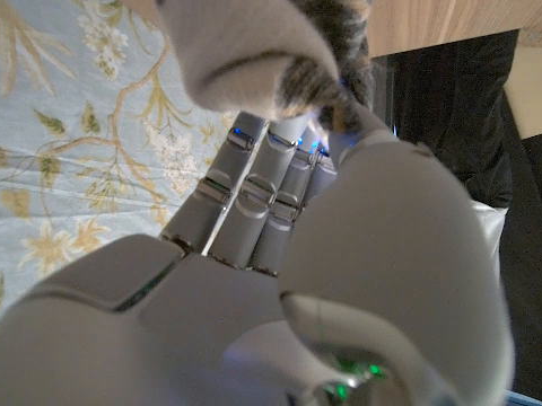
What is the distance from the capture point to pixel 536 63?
4.003 ft

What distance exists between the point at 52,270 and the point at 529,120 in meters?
1.928

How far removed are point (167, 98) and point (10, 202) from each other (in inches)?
11.98

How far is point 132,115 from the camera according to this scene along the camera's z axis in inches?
18.20

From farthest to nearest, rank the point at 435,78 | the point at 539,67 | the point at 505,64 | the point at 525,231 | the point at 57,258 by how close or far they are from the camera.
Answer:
the point at 525,231 > the point at 539,67 > the point at 435,78 > the point at 505,64 > the point at 57,258

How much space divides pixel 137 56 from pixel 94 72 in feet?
0.301

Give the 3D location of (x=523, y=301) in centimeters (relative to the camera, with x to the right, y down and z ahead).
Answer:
(147.3, 53.3, 137.9)

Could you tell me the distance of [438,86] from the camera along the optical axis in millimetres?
1044

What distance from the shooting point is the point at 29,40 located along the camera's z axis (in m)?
0.341

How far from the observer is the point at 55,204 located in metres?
0.363

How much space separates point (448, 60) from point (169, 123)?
111.9cm

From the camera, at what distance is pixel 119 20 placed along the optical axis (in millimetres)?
445

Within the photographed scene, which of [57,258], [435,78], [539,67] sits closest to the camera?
[57,258]

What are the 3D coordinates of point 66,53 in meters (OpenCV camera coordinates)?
(-0.288, -0.195, 0.376)

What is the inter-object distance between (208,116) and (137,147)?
21.6 cm

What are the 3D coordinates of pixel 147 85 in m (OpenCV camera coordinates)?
(-0.230, -0.203, 0.489)

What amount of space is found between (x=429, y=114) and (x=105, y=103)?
3.877 ft

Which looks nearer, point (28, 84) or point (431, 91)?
point (28, 84)

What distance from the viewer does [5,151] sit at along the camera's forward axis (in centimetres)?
32.0

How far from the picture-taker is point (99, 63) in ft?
1.368

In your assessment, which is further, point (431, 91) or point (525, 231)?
point (525, 231)

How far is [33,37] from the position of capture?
1.131 feet

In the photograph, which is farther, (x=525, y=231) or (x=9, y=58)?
(x=525, y=231)
